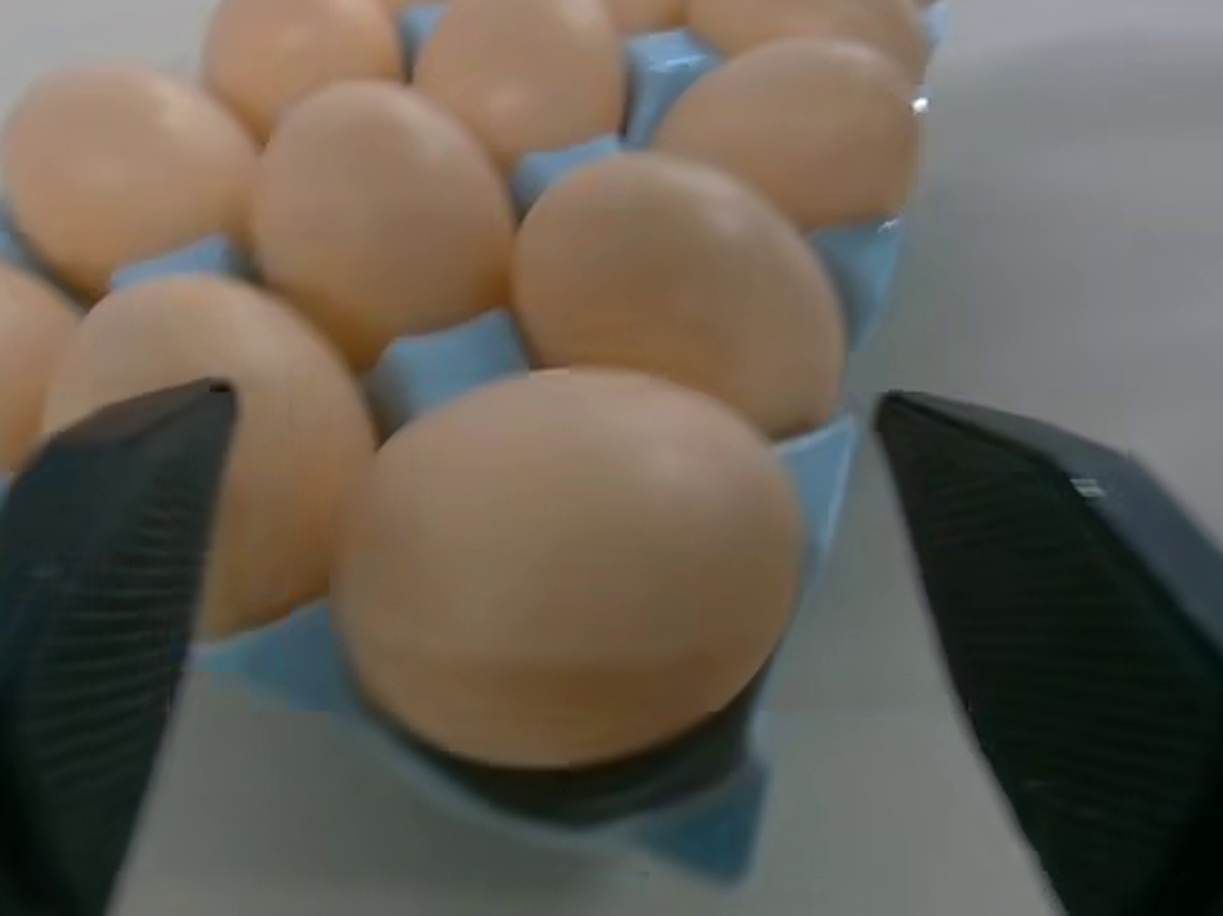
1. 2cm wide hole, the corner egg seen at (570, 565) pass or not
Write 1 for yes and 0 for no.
0
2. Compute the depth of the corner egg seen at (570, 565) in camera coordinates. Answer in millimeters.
83mm
